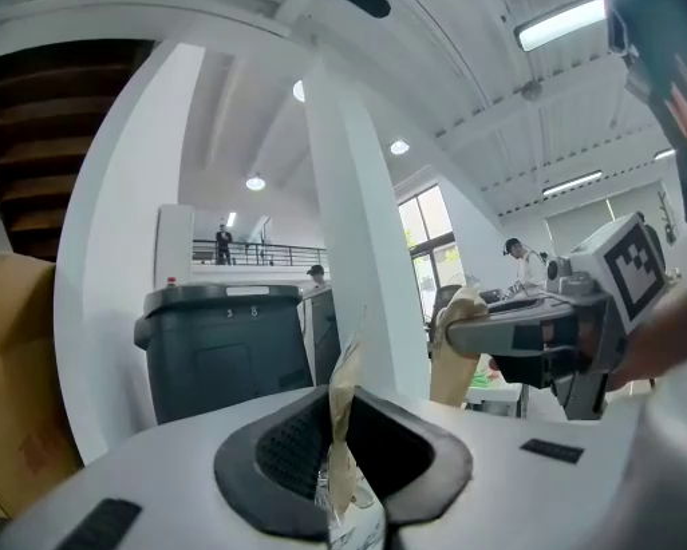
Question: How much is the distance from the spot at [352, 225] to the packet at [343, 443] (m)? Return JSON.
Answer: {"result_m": 0.65}

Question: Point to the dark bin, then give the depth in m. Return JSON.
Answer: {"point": [226, 347], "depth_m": 0.51}

